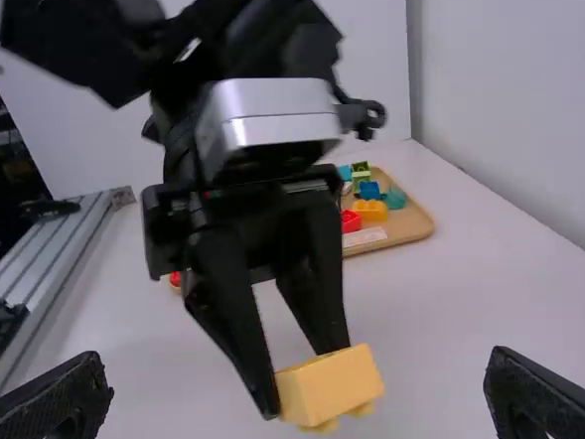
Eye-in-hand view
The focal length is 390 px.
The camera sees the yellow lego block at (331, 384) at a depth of 5.4 in.
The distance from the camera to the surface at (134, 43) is 7.7 in.
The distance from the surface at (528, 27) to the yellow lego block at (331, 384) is 22.3 in.
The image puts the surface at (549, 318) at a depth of 14.9 in.
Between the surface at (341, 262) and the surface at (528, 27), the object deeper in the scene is the surface at (528, 27).
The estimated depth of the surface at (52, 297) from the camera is 20.7 in.
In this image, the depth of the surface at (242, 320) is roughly 6.3 in.
